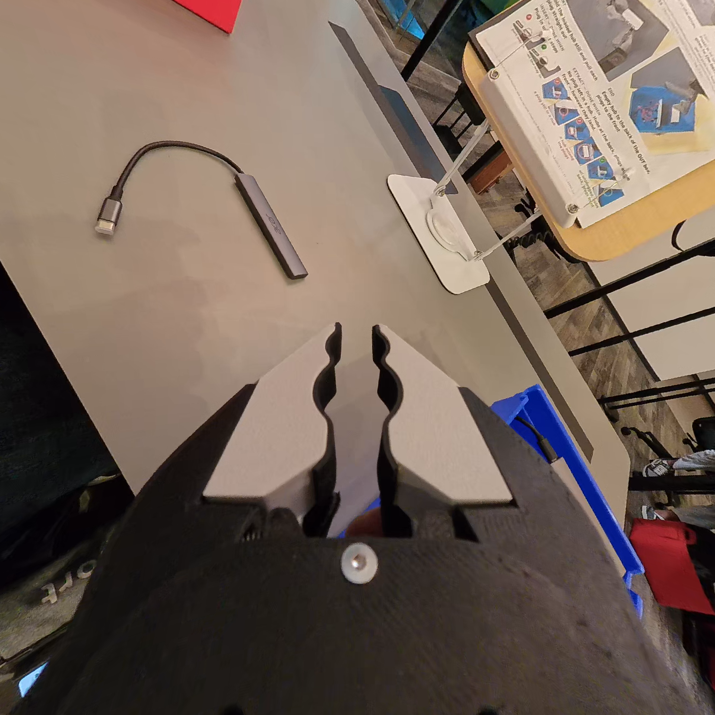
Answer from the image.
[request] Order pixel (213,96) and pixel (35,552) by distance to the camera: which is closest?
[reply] Looks like pixel (213,96).
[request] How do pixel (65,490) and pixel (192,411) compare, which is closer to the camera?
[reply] That would be pixel (192,411).
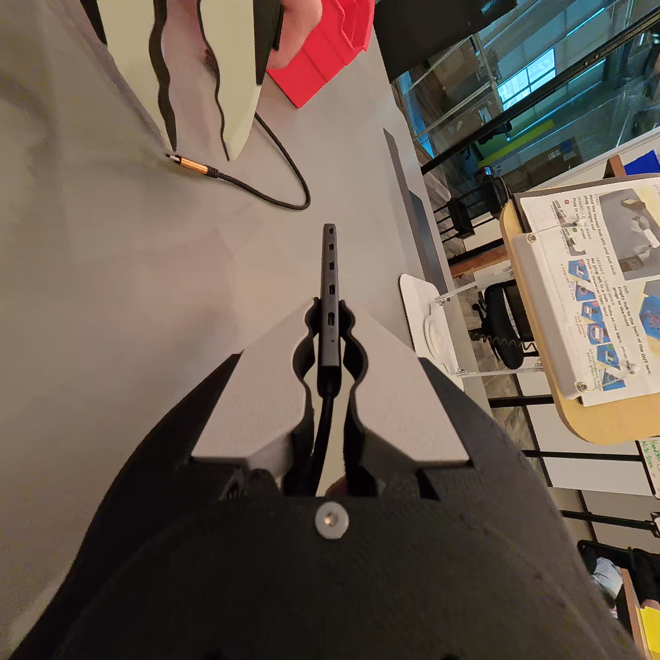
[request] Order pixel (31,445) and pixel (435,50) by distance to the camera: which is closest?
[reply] Looks like pixel (31,445).
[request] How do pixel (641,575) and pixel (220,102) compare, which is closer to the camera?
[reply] That would be pixel (220,102).
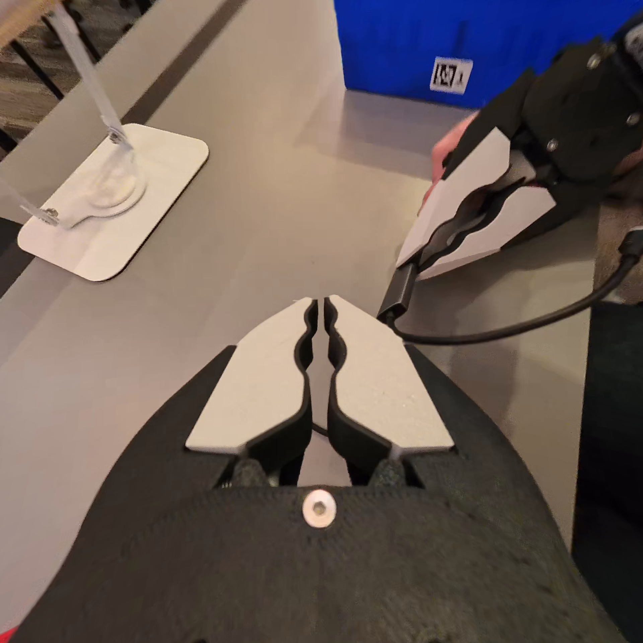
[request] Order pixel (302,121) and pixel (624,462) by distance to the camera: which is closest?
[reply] Looks like pixel (624,462).
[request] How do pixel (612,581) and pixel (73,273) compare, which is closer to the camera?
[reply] That would be pixel (612,581).
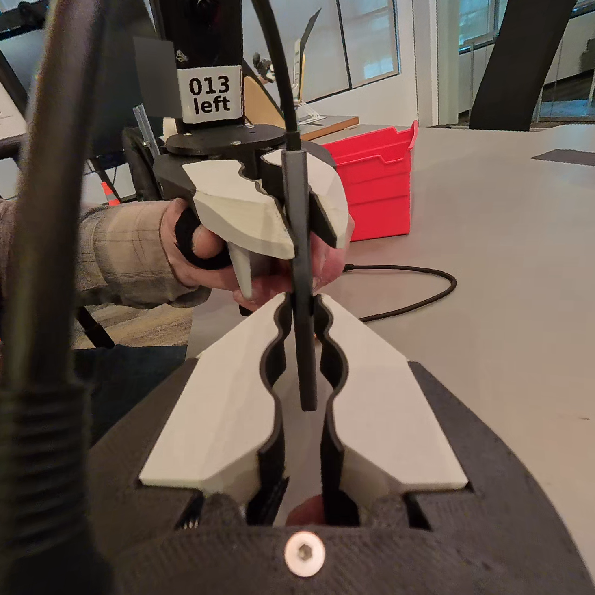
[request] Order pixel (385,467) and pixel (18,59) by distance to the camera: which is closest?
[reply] Looks like pixel (385,467).
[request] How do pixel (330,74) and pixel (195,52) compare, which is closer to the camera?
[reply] That would be pixel (195,52).
